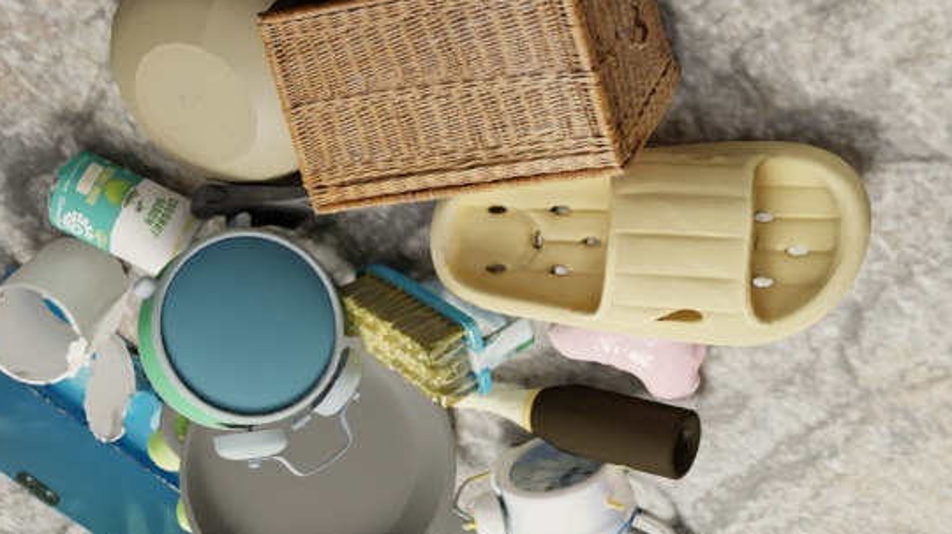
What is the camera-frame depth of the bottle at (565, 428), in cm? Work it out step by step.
Edge pixels: (457, 401), (694, 461)
True span parallel to the image plane ≈ 15.9 cm
Span in the image = √((694 − 457)² + (461 − 401)²) = 244 px
Focal length ≈ 1620 px
Distance from the camera = focal length × true span / span in the image = 1620 × 15.9 / 244 = 105.6 cm
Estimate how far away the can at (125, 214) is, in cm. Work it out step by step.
Edge pixels: (57, 171), (193, 240)
True span parallel to the image plane ≈ 10.1 cm
Span in the image = √((193 − 57)² + (240 − 171)²) = 153 px
Distance from the camera = focal length × true span / span in the image = 1620 × 10.1 / 153 = 106.9 cm
